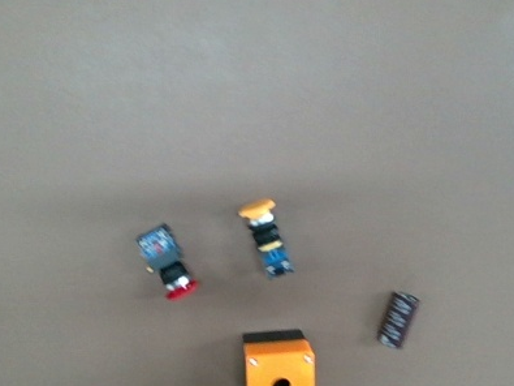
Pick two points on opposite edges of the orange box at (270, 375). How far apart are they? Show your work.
Actual size ≈ 7.3 cm
Opposite edges: (246, 377), (314, 373)
Size in the image = √((314 - 246)² + (377 - 373)²) = 68 px
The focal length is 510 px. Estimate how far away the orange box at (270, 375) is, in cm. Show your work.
Distance = focal length × actual size / size in the image = 510 × 7.3 / 68 = 54.8 cm
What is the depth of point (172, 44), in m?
0.503
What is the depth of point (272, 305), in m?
0.586
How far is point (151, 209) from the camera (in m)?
0.546
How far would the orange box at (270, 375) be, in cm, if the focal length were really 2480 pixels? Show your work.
Distance = focal length × actual size / size in the image = 2480 × 7.3 / 68 = 266.2 cm
